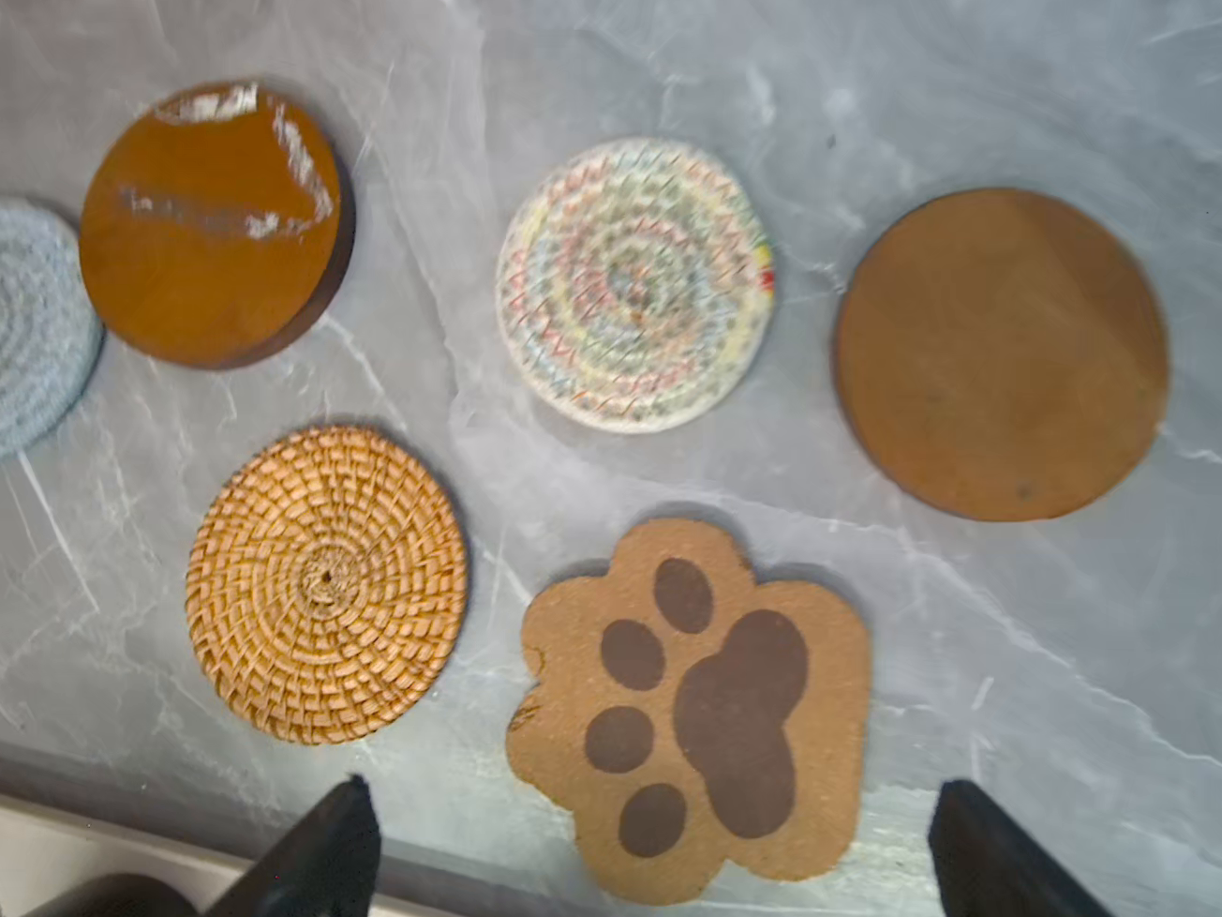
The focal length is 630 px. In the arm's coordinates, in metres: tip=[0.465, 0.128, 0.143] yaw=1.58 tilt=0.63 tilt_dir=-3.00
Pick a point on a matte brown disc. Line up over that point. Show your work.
Matte brown disc: pixel (1001, 353)
Spot straight below the gripper: (694, 669)
Offset right in the image ≈ 0.108 m
Offset up in the image ≈ 0.100 m
Image right, in the arm's axes = (cos(yaw), sin(yaw)) = (cos(1.58), sin(1.58)) = (-0.009, 1.000)
Image up, in the arm's axes = (-sin(yaw), cos(yaw)) = (-1.000, -0.009)
Move = offset right × image right + offset up × image up = 0.108 × (-0.009, 1.000) + 0.100 × (-1.000, -0.009) = (-0.101, 0.107) m
Target = tip + move = (0.465, 0.128) + (-0.101, 0.107) = (0.364, 0.235) m
Length of the move = √((-0.101)² + 0.107²) = 0.147 m
Lined up to begin with (within 0.02 m)? 0.147 ≥ 0.02, so no
